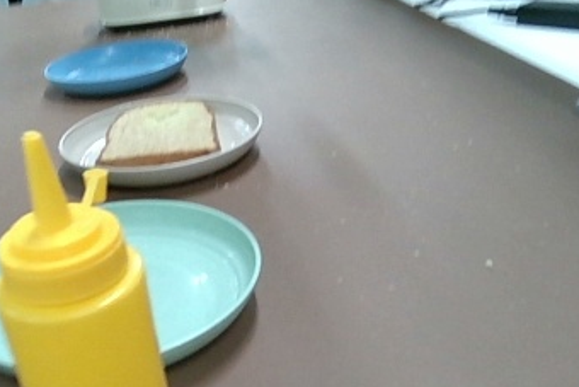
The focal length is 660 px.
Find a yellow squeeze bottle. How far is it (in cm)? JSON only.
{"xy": [72, 297], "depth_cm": 18.7}
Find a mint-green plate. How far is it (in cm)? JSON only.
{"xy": [205, 259], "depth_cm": 45.6}
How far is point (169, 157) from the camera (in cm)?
60.1
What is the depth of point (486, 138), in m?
0.60
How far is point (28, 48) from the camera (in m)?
1.17
